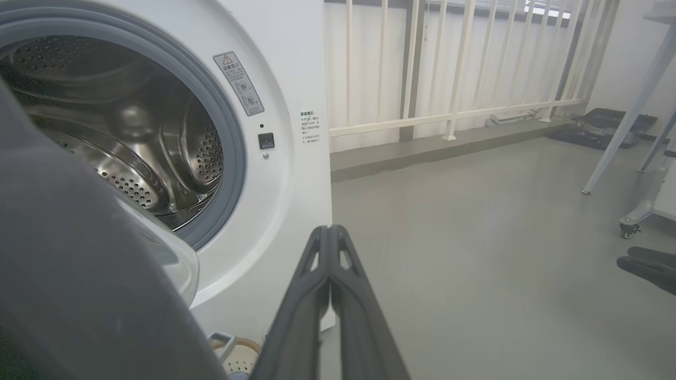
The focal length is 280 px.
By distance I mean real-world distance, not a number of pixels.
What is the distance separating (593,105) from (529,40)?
0.861 metres

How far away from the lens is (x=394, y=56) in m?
1.327

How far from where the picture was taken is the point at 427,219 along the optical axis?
3.445ft

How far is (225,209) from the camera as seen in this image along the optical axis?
0.419 metres

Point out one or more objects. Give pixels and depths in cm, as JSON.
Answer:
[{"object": "grey-blue gasket", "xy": [235, 156], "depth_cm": 39.5}]

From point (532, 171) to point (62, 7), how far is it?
5.631ft

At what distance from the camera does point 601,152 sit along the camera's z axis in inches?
65.50

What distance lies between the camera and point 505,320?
25.76 inches

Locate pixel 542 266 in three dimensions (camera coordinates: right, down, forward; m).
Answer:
(0.588, 0.220, 0.811)

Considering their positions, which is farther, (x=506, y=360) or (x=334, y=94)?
(x=334, y=94)

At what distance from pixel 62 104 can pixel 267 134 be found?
0.424 metres

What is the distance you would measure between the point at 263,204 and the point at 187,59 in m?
0.222

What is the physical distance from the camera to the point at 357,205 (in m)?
1.151

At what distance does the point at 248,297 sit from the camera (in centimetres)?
47.8

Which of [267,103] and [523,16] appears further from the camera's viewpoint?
[523,16]

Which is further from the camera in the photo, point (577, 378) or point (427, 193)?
point (427, 193)

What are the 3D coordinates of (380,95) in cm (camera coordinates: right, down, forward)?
(20.9, -46.9, 139.2)

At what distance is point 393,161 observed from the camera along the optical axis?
57.92 inches
